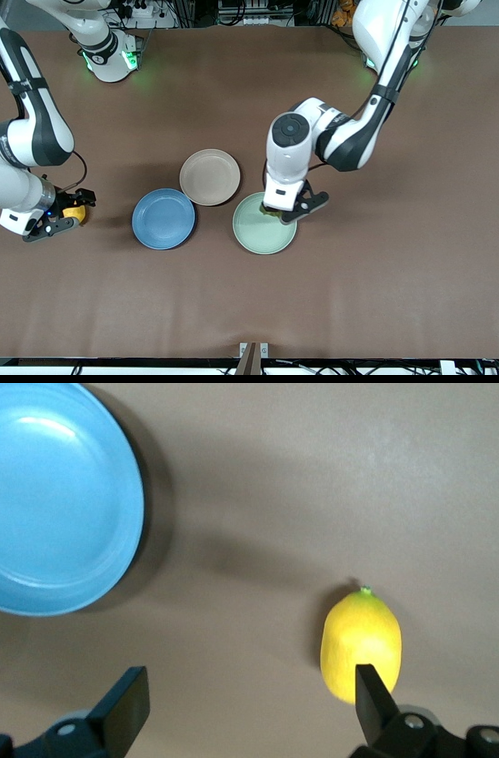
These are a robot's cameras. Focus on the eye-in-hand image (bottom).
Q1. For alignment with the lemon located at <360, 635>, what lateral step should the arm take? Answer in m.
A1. right by 0.072 meters

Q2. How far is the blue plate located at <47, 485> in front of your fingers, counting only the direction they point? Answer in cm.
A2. 13.4 centimeters

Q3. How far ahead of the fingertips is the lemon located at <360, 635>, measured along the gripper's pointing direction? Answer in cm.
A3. 8.3 centimeters

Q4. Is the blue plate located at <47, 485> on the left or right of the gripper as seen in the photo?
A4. left

